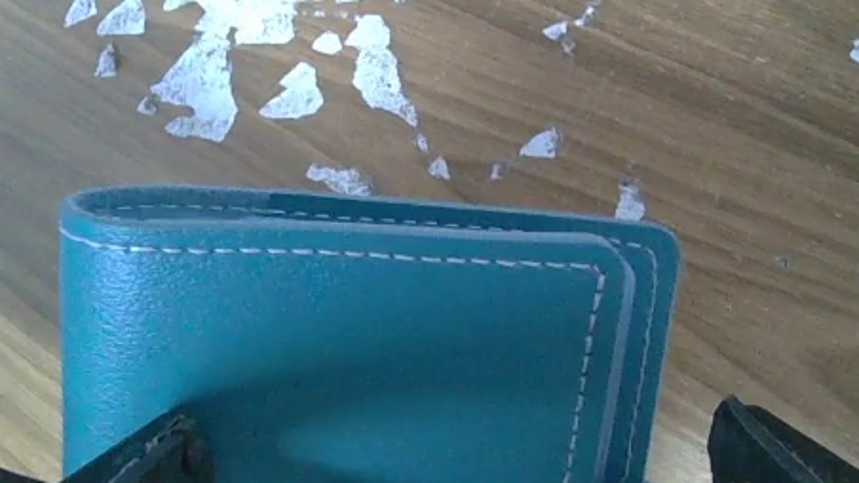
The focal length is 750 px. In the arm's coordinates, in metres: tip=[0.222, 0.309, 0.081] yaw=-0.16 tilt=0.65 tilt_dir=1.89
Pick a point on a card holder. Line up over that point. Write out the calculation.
Card holder: at (415, 383)
Spot straight below the gripper: (462, 452)
Offset right in the picture ≈ -0.004 m
Offset up in the picture ≈ 0.010 m
Picture right, in the arm's axes = (cos(yaw), sin(yaw)) = (cos(-0.16), sin(-0.16)) = (0.987, -0.159)
Picture up, in the arm's axes = (-sin(yaw), cos(yaw)) = (0.159, 0.987)
Move = offset right × picture right + offset up × picture up = -0.004 × (0.987, -0.159) + 0.010 × (0.159, 0.987) = (-0.002, 0.011) m
Target = tip + move = (0.222, 0.309) + (-0.002, 0.011) = (0.220, 0.320) m
Length of the move = √((-0.002)² + 0.011²) = 0.011 m
Lined up before moving (within 0.02 m)? 0.011 < 0.02, so yes
